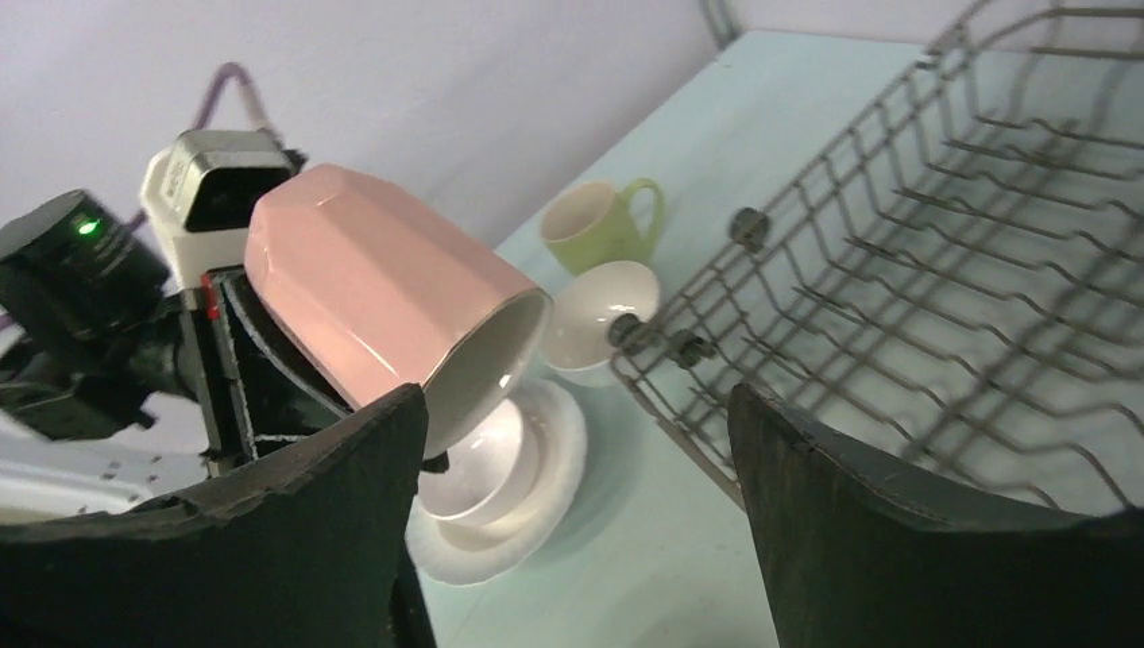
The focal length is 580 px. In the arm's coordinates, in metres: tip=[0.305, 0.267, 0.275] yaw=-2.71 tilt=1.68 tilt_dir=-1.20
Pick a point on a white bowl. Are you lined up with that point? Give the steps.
White bowl: pixel (613, 290)
Where the gripper would land if lowered straight down: below the picture
Offset right in the picture: about -0.086 m
Offset up in the picture: about 0.310 m
Picture right, in the arm's axes = (cos(yaw), sin(yaw)) = (cos(-2.71), sin(-2.71)) = (-0.908, -0.418)
Picture up, in the arm's axes = (-sin(yaw), cos(yaw)) = (0.418, -0.908)
Move = offset right * picture right + offset up * picture up = -0.086 * (-0.908, -0.418) + 0.310 * (0.418, -0.908) = (0.208, -0.246) m
Goal = tip + move = (0.305, 0.267) + (0.208, -0.246) = (0.513, 0.021) m
Length of the move = sqrt(0.208^2 + (-0.246)^2) = 0.322 m
Lined up (within 0.02 m)? 0.322 >= 0.02, so no
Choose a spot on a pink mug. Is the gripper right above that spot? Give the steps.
Pink mug: pixel (398, 303)
Where the gripper would land if lowered straight down: below the picture
Offset right in the picture: about -0.059 m
Offset up in the picture: about 0.051 m
Picture right, in the arm's axes = (cos(yaw), sin(yaw)) = (cos(-2.71), sin(-2.71)) = (-0.908, -0.418)
Picture up, in the arm's axes = (-sin(yaw), cos(yaw)) = (0.418, -0.908)
Move = offset right * picture right + offset up * picture up = -0.059 * (-0.908, -0.418) + 0.051 * (0.418, -0.908) = (0.075, -0.022) m
Goal = tip + move = (0.305, 0.267) + (0.075, -0.022) = (0.380, 0.245) m
Length of the move = sqrt(0.075^2 + (-0.022)^2) = 0.078 m
Lined up (within 0.02 m)? 0.078 >= 0.02, so no
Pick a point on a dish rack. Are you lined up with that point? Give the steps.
Dish rack: pixel (919, 297)
Where the gripper would land if lowered straight down: below the picture
Offset right in the picture: about 0.134 m
Offset up in the picture: about 0.215 m
Picture right, in the arm's axes = (cos(yaw), sin(yaw)) = (cos(-2.71), sin(-2.71)) = (-0.908, -0.418)
Picture up, in the arm's axes = (-sin(yaw), cos(yaw)) = (0.418, -0.908)
Move = offset right * picture right + offset up * picture up = 0.134 * (-0.908, -0.418) + 0.215 * (0.418, -0.908) = (-0.032, -0.251) m
Goal = tip + move = (0.305, 0.267) + (-0.032, -0.251) = (0.273, 0.016) m
Length of the move = sqrt((-0.032)^2 + (-0.251)^2) = 0.253 m
Lined up (within 0.02 m)? 0.253 >= 0.02, so no
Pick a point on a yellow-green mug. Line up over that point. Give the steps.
Yellow-green mug: pixel (590, 232)
Where the gripper would land if lowered straight down: below the picture
Offset right in the picture: about -0.079 m
Offset up in the picture: about 0.330 m
Picture right, in the arm's axes = (cos(yaw), sin(yaw)) = (cos(-2.71), sin(-2.71)) = (-0.908, -0.418)
Picture up, in the arm's axes = (-sin(yaw), cos(yaw)) = (0.418, -0.908)
Move = offset right * picture right + offset up * picture up = -0.079 * (-0.908, -0.418) + 0.330 * (0.418, -0.908) = (0.210, -0.267) m
Goal = tip + move = (0.305, 0.267) + (0.210, -0.267) = (0.515, 0.000) m
Length of the move = sqrt(0.210^2 + (-0.267)^2) = 0.340 m
Lined up before the move (within 0.02 m)? 0.340 >= 0.02, so no
